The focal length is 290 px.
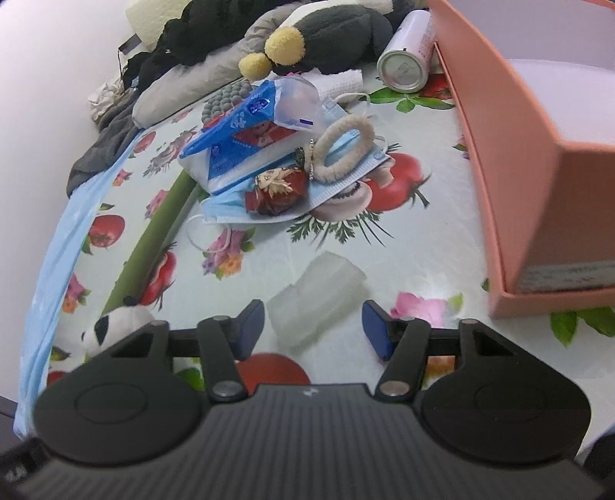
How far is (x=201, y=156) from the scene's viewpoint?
0.934 feet

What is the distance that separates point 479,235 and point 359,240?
87mm

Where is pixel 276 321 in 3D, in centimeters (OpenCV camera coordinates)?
(-2.5, 5.8, 19.6)

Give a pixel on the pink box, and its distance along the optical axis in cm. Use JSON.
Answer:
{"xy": [538, 173], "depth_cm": 6.0}

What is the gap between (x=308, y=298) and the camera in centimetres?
19.3

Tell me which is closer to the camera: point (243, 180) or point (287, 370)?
point (287, 370)

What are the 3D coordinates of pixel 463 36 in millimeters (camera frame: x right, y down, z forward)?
(89, -119, 117)

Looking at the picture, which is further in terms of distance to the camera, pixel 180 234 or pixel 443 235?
pixel 180 234

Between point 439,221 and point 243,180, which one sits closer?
point 439,221

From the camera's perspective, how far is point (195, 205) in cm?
32.3

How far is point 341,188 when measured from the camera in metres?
0.244

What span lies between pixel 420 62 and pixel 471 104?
0.144 m

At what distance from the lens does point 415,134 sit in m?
0.248

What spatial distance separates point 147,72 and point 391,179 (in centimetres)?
96.5

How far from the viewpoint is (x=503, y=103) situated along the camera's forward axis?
0.268 feet

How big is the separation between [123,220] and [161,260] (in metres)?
0.164

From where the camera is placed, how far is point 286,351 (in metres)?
0.181

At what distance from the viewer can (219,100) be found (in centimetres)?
36.5

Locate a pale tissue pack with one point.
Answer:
[317, 296]
